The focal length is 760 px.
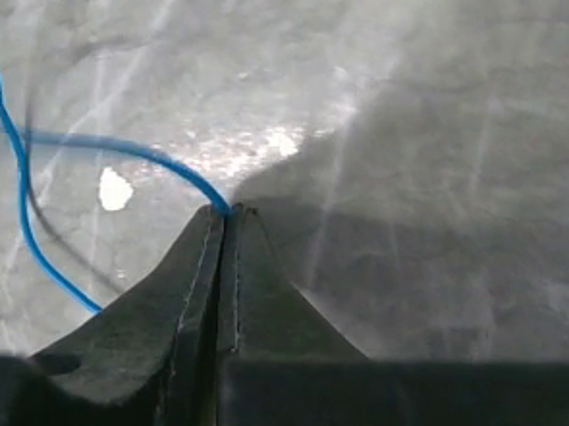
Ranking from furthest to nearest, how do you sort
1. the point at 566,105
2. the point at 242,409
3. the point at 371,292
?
1. the point at 371,292
2. the point at 566,105
3. the point at 242,409

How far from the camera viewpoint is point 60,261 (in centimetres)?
17.7

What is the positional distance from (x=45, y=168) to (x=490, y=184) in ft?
0.320

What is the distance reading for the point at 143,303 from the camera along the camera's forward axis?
95 millimetres

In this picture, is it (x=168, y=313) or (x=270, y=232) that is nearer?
(x=168, y=313)

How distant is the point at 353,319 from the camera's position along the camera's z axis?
0.150 meters

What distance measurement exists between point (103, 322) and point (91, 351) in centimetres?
1.1

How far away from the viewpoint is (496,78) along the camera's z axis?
0.124 m

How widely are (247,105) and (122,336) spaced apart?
0.225 feet

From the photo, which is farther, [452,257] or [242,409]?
[452,257]

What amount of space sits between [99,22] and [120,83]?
1.3 cm

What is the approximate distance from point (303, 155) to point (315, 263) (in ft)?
0.071

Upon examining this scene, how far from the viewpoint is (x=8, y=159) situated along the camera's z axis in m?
0.173

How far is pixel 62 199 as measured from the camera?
0.171 m

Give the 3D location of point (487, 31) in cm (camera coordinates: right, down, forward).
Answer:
(3.3, -2.9, 12.1)

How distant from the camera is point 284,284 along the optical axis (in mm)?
104

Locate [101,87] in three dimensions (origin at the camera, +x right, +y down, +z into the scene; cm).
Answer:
(-3.8, -2.6, 15.6)

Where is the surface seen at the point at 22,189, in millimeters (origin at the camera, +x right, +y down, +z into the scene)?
(-61, -5, 175)

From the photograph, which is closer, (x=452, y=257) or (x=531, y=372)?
(x=531, y=372)

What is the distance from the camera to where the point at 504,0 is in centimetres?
11.9

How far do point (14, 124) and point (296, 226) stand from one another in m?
0.070

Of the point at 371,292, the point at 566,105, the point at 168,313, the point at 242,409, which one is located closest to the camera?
the point at 242,409

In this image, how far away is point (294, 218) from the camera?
0.148 meters
